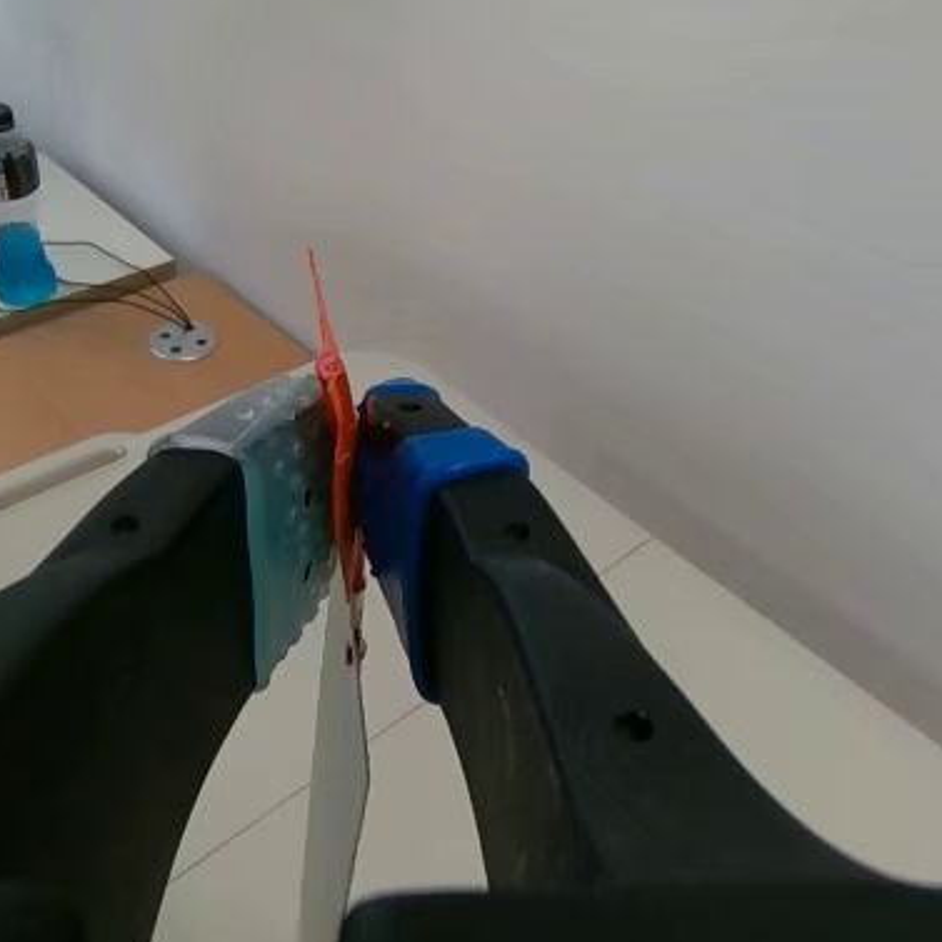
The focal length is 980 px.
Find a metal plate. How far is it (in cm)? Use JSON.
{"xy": [176, 343], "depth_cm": 108.4}
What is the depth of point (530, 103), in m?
0.73
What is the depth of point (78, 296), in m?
1.12
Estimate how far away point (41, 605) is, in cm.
7.5
